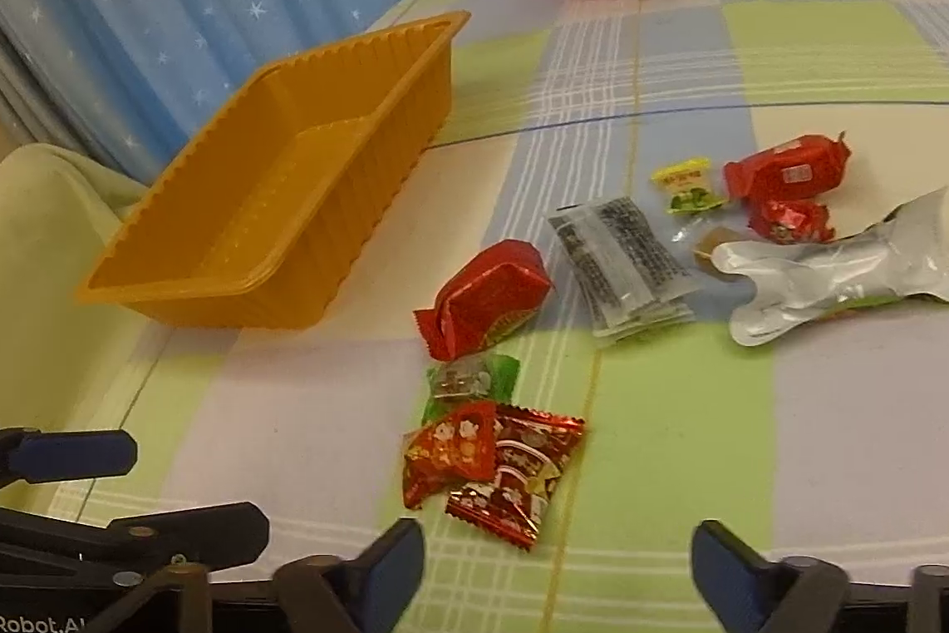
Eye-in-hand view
If a hand at the photo's centre reaches for the orange tray located at x=256, y=225, does it go left or right? left
In standard image coordinates, is the x value of the orange tray located at x=256, y=225 greater than half the image width? no
